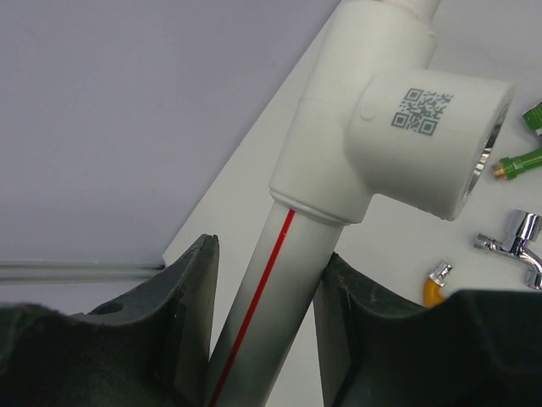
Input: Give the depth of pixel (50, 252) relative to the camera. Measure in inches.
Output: 23.3 inches
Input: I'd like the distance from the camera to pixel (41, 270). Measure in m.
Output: 0.586 metres
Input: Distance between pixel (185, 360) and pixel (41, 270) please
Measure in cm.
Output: 63.7 centimetres
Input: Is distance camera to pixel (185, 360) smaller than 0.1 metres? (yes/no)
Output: yes
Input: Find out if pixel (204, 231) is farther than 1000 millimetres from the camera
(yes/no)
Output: no
